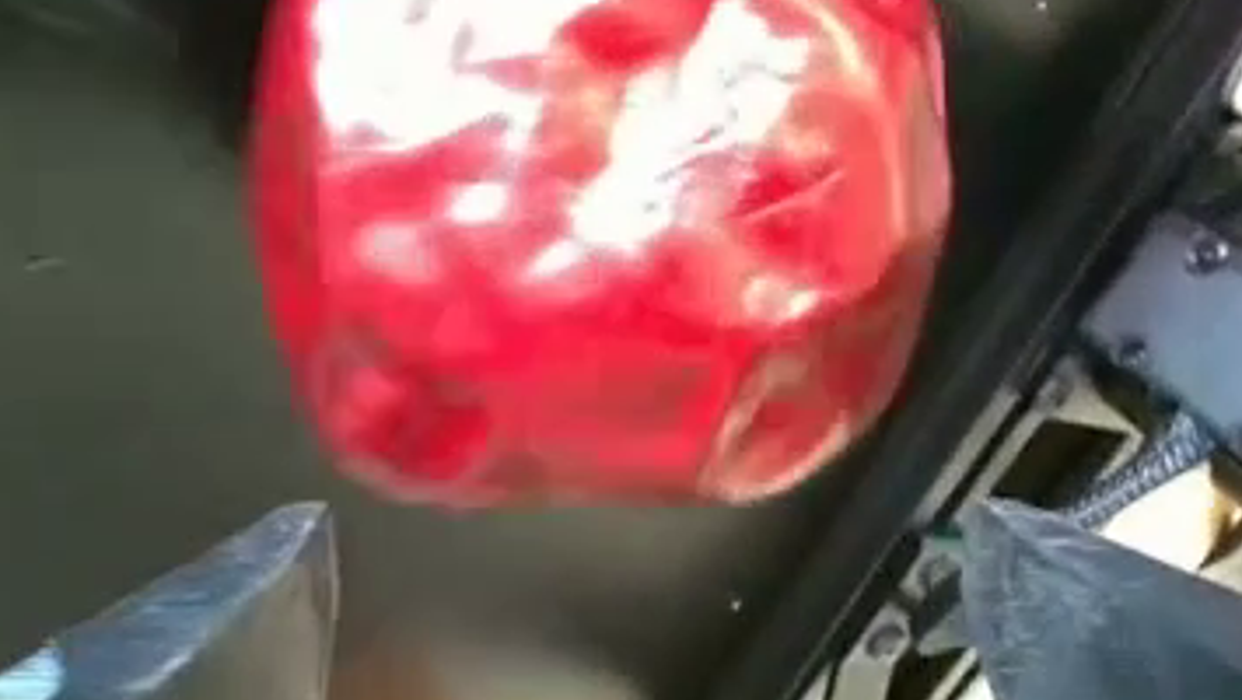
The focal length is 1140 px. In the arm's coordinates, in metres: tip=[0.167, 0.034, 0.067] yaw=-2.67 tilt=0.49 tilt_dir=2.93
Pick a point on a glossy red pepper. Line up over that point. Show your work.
Glossy red pepper: at (596, 106)
Going straight down, the gripper lands at: (651, 515)
Error right in the image ≈ -0.002 m
Error up in the image ≈ 0.039 m
Image right, in the arm's axes = (cos(yaw), sin(yaw)) = (cos(-2.67), sin(-2.67)) = (-0.891, -0.454)
Image up, in the arm's axes = (-sin(yaw), cos(yaw)) = (0.454, -0.891)
Move = error right * image right + error up * image up = -0.002 * (-0.891, -0.454) + 0.039 * (0.454, -0.891) = (0.019, -0.034) m
Target = tip + move = (0.167, 0.034) + (0.019, -0.034) = (0.186, 0.000) m
Length of the move = sqrt(0.019^2 + (-0.034)^2) = 0.039 m
Lined up before moving (within 0.02 m)? 0.039 >= 0.02, so no
